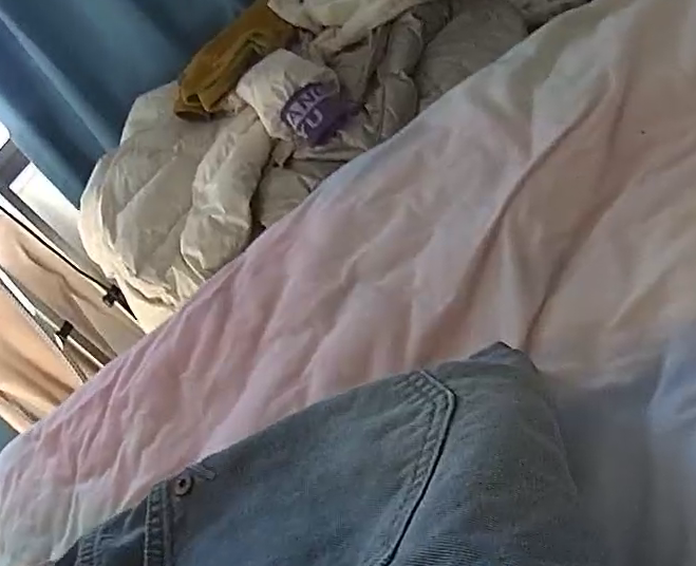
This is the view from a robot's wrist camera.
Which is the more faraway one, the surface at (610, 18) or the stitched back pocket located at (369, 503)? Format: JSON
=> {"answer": "surface at (610, 18)"}
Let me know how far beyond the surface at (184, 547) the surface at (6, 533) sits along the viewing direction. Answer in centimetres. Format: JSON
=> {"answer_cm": 23.2}
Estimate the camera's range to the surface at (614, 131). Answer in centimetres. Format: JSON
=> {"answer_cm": 38.5}
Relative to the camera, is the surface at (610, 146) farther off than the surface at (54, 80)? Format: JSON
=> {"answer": false}
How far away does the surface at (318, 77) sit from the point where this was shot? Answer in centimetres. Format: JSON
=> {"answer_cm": 94.9}
